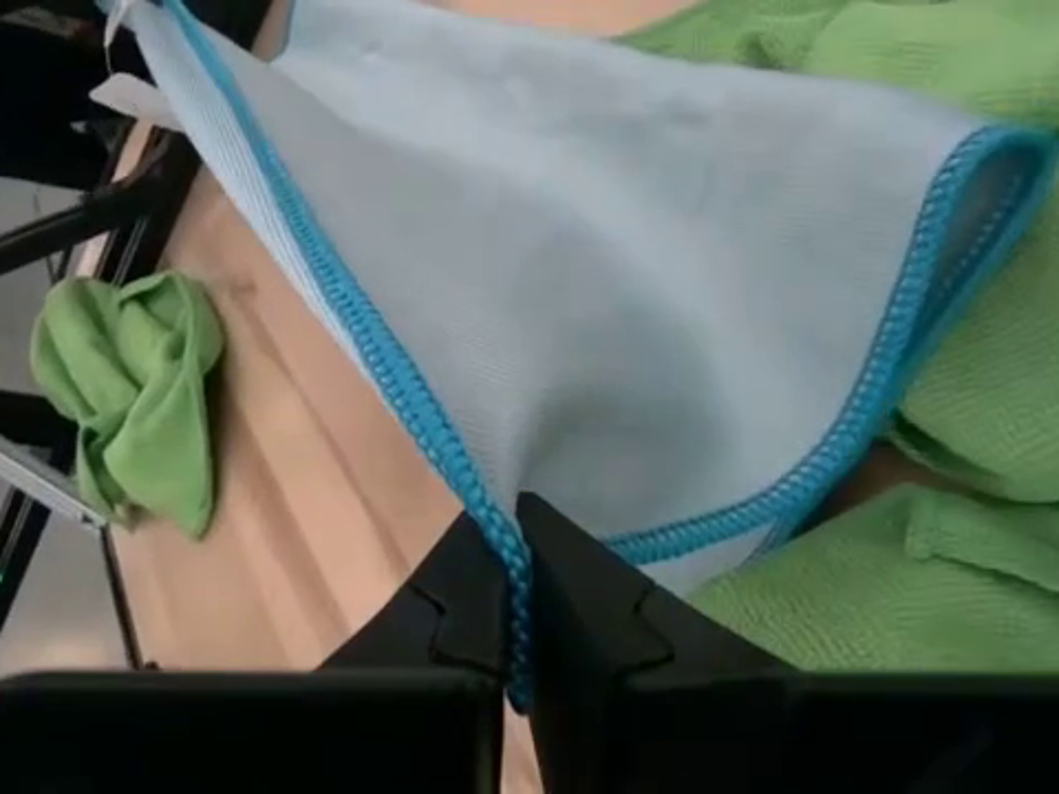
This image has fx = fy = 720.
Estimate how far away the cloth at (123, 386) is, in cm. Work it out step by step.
Actual span ≈ 16.8 cm
Edge pixels: (116, 517), (130, 283)
Apparent span = sqrt((130 - 116)^2 + (517 - 283)^2) = 234 px
Depth = focal length * actual span / apparent span = 720 * 16.8 / 234 = 51.7 cm
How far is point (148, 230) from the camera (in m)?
0.542
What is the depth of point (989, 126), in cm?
13.7
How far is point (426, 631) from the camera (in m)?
0.064
